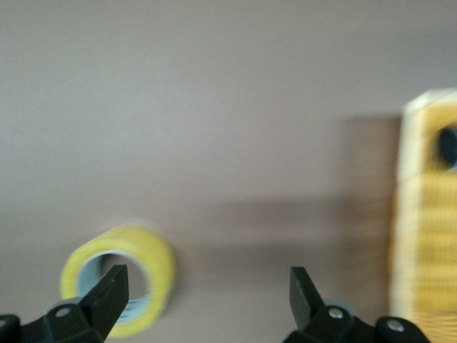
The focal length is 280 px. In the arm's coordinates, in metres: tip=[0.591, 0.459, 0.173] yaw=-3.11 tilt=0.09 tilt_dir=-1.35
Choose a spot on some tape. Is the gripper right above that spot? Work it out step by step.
Tape: at (133, 243)
Going straight down, the gripper lands at: (222, 218)
Gap right in the picture: about -0.091 m
Gap up in the picture: about -0.015 m
Picture right, in the arm's axes = (cos(yaw), sin(yaw)) = (cos(-3.11), sin(-3.11)) = (-1.000, -0.032)
Picture up, in the arm's axes = (-sin(yaw), cos(yaw)) = (0.032, -1.000)
Move = gap right * picture right + gap up * picture up = -0.091 * (-1.000, -0.032) + (-0.015) * (0.032, -1.000) = (0.091, 0.018) m
Goal = tip + move = (0.591, 0.459) + (0.091, 0.018) = (0.682, 0.477) m
Distance to move = sqrt(0.091^2 + 0.018^2) = 0.093 m
Lined up (within 0.02 m)? 0.093 >= 0.02, so no
